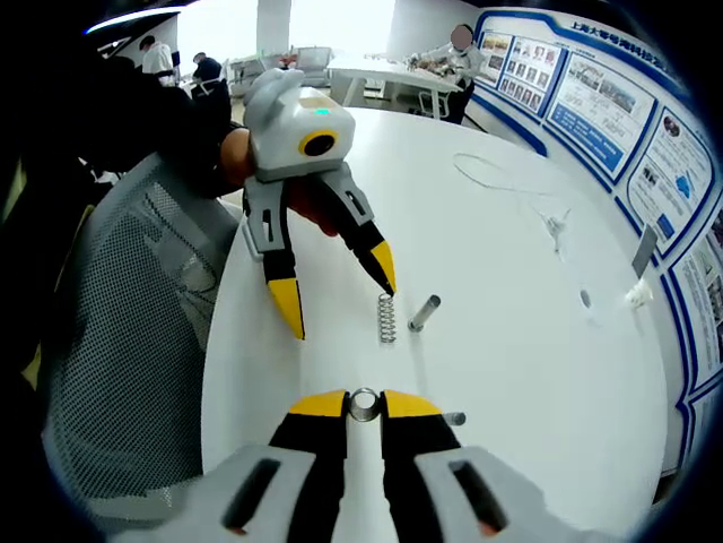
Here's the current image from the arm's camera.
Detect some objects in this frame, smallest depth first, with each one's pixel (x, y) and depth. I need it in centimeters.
metal cylinder: [454, 419], 14.8 cm
metal cylinder: [416, 325], 23.8 cm
metal spring: [385, 312], 25.0 cm
white table: [512, 316], 27.1 cm

